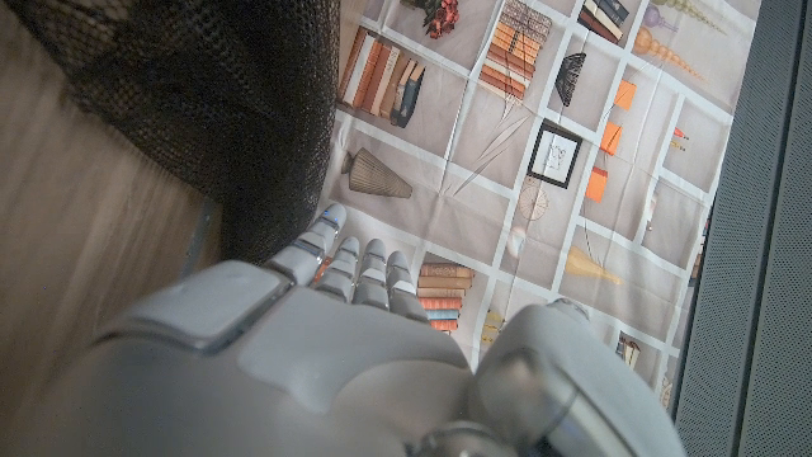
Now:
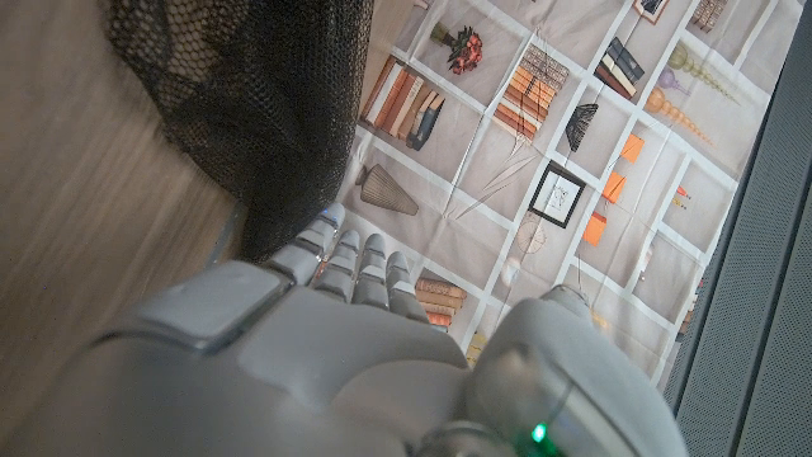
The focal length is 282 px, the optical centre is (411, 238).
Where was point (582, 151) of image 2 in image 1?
[575, 105]
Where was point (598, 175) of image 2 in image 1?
[593, 128]
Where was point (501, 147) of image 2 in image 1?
[491, 112]
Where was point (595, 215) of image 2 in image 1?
[596, 170]
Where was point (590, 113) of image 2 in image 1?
[578, 63]
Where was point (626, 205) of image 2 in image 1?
[625, 155]
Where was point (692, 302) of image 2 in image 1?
[700, 245]
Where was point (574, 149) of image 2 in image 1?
[566, 103]
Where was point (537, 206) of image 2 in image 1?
[535, 169]
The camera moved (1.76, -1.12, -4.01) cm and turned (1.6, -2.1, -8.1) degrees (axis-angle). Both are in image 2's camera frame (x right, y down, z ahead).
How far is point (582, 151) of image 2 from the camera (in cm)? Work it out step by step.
Same point in image 1: (575, 105)
Lens distortion: small, but non-square pixels can throw off triangulation
Depth ≈ 62.5 cm
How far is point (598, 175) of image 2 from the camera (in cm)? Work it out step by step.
Same point in image 1: (593, 128)
Lens distortion: small, but non-square pixels can throw off triangulation
Depth ≈ 62.8 cm
